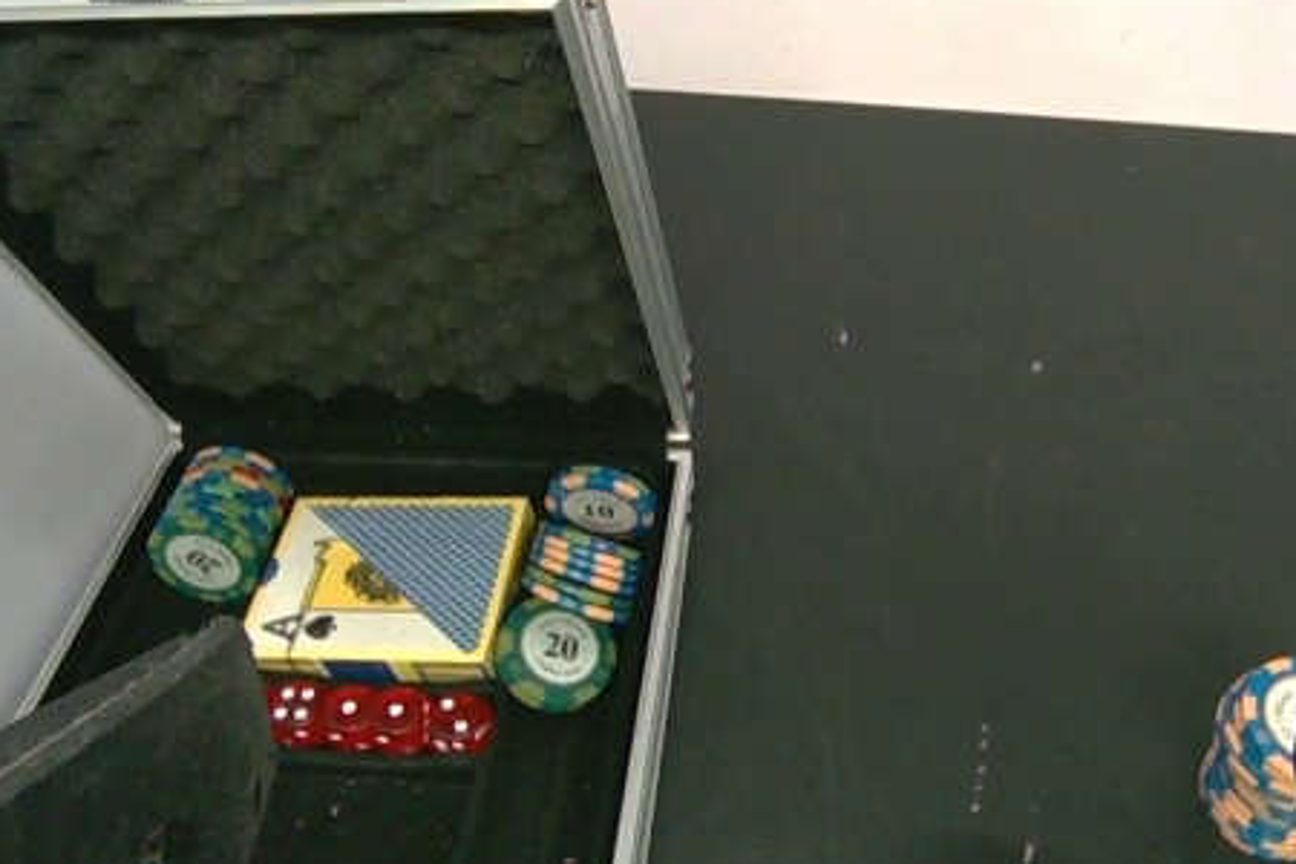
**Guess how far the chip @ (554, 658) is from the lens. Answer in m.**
Roughly 0.372 meters.

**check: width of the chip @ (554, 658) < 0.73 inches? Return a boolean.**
False

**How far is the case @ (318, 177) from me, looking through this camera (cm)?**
About 33.0 centimeters.

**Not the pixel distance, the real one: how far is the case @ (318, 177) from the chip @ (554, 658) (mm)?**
Somewhere around 171 millimeters.

